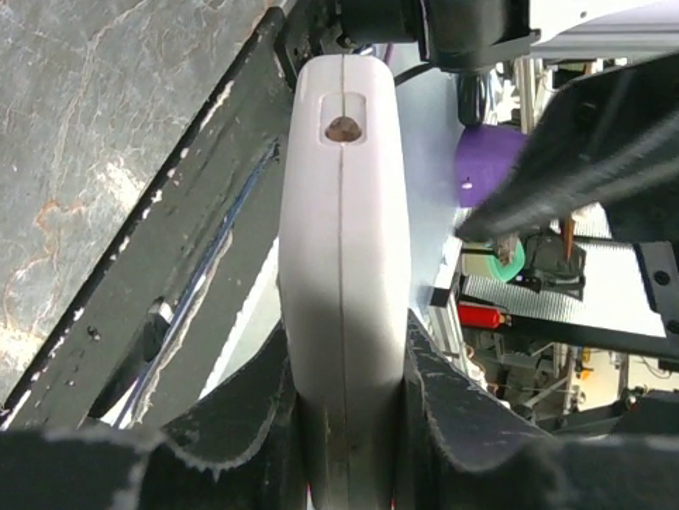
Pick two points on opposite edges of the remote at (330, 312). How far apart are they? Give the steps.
Real size ≈ 1.6 cm
Endpoints: (282, 312), (407, 312)
Size in the image = 407 − 282 = 125 px
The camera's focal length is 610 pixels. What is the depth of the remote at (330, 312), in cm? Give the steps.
Depth = focal length × real size ÷ size in the image = 610 × 1.6 ÷ 125 = 7.8 cm
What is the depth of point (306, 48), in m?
0.439
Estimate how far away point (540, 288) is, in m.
4.449
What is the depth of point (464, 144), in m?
0.892
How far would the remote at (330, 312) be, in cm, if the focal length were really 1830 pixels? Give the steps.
Depth = focal length × real size ÷ size in the image = 1830 × 1.6 ÷ 125 = 23.4 cm
